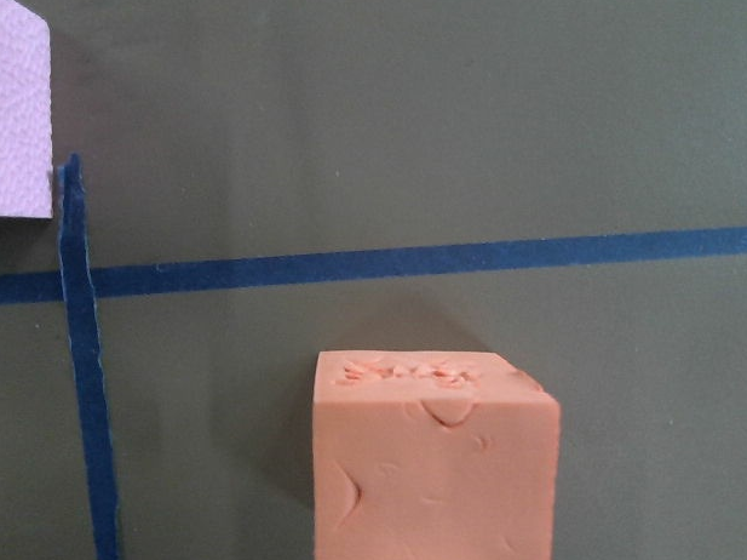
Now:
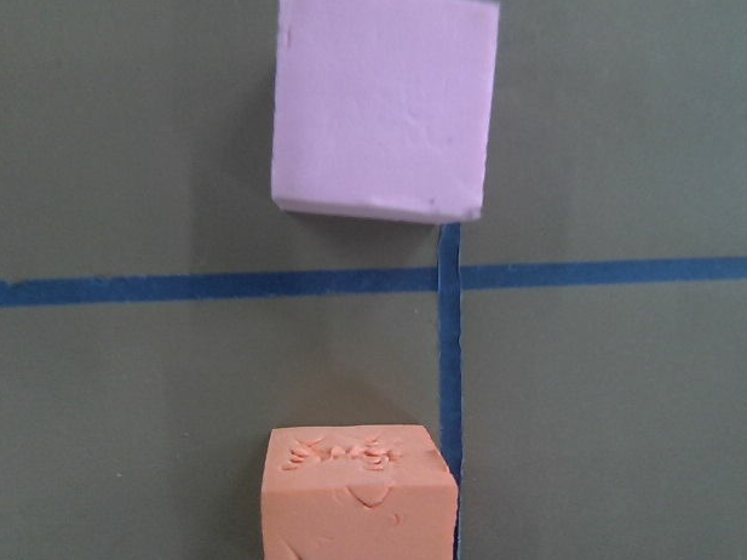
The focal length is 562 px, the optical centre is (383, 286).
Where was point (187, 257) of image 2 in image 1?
out of view
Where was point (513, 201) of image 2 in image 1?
[154, 101]
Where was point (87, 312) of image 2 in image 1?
out of view
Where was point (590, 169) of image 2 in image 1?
[279, 47]
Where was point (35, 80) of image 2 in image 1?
out of view
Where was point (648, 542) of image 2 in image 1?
out of view
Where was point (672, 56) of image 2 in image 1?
out of view
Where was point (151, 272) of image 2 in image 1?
out of view
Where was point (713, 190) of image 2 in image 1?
[488, 77]
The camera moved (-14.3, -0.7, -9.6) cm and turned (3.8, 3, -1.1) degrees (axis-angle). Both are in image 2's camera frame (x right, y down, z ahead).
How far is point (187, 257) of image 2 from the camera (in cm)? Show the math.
Same point in image 1: out of view, so can't triangulate
Estimated depth ≈ 25.3 cm
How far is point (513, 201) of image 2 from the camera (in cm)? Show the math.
Same point in image 1: (154, 101)
Lens distortion: small
Corrected for the turn = (154, 101) rotated by (-3.8, -3, 1.1) degrees = (127, 133)
Parallax in x = 127 − 513 = -386 px
Pixels from centre = 127 − 383 = -256 px
Depth = (focal length × move right − pixels from centre × move ahead) / parallax = (562 × (-14.3) − (-256) × (-9.6)) / (-386) = (-8036.6 − 2457.6) / (-386) = -10494.2 / (-386) = 27.2 cm
